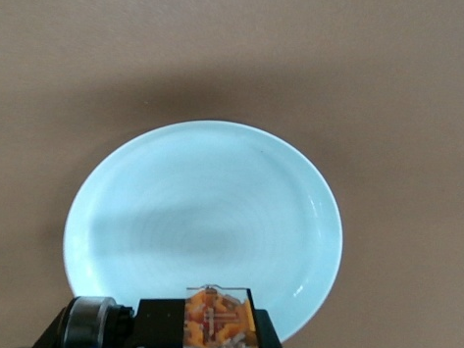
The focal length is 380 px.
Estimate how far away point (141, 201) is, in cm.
26.1
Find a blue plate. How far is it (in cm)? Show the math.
Pixel: (200, 203)
Edge pixels: (79, 191), (340, 249)
Span in the image = √((340 − 79)² + (249 − 191)²) = 267 px
Actual span ≈ 17.9 cm
Distance = focal length × actual span / span in the image = 380 × 17.9 / 267 = 25.5 cm
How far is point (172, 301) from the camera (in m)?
0.135
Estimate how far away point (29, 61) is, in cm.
23.0
